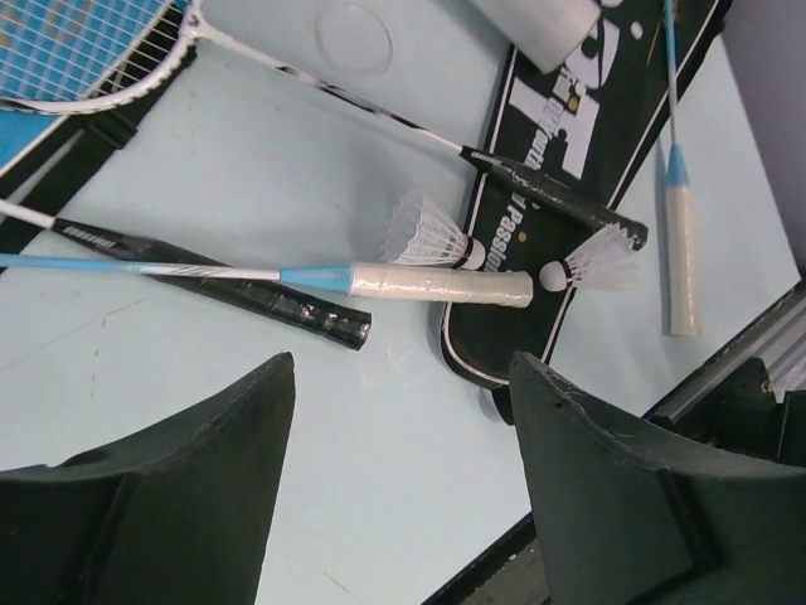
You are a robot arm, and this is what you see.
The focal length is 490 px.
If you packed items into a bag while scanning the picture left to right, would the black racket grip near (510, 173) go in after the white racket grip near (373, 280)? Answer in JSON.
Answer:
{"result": "yes"}
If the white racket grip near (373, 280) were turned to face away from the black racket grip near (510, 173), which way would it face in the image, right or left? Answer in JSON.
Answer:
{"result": "left"}
